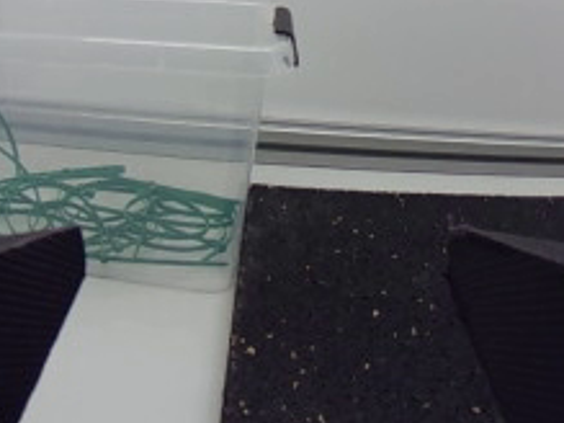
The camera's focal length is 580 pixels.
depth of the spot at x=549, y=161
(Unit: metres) 0.630 metres
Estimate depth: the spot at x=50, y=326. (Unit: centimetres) 9.5 centimetres
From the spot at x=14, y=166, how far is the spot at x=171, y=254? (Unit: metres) 0.118 metres
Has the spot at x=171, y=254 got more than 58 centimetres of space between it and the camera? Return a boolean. false
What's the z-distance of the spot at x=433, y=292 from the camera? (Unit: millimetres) 401 millimetres
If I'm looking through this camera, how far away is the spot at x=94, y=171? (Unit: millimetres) 350 millimetres
